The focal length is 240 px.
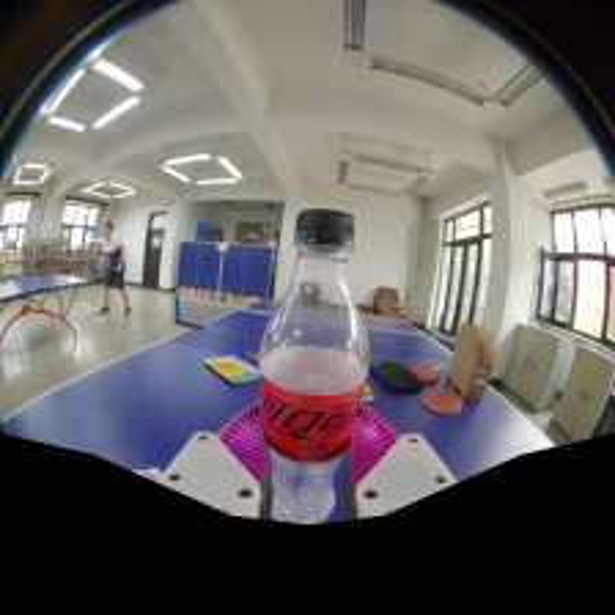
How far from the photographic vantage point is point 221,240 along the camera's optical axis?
8.665 meters

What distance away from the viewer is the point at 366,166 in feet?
15.102

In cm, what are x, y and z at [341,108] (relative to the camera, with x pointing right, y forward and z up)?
(42.9, 221.9, 250.9)

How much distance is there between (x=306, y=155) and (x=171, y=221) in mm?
4742

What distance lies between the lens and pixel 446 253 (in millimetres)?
5225

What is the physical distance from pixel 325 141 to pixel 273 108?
1.727 meters

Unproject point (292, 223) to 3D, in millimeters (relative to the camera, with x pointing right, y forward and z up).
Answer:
(-405, 6041, 2176)

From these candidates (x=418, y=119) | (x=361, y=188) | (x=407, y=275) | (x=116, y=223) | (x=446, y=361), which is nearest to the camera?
(x=446, y=361)

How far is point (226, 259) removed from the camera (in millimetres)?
6412

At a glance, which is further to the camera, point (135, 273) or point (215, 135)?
point (135, 273)

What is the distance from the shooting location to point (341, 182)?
4724 mm

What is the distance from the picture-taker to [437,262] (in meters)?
5.413

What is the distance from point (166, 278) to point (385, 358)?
7.526m

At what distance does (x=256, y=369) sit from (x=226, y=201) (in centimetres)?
876.5

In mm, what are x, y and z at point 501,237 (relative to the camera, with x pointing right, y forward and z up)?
(2675, 2384, 959)

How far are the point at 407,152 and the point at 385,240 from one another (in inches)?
110.55

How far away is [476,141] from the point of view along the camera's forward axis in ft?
6.824

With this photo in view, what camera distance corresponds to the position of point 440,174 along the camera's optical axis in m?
4.013

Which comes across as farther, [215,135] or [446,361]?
[215,135]

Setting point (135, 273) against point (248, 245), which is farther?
point (135, 273)

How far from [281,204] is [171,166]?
428.4 cm

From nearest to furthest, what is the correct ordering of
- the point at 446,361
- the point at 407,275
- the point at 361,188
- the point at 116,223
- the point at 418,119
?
the point at 446,361 → the point at 418,119 → the point at 361,188 → the point at 407,275 → the point at 116,223

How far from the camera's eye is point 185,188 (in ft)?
20.335
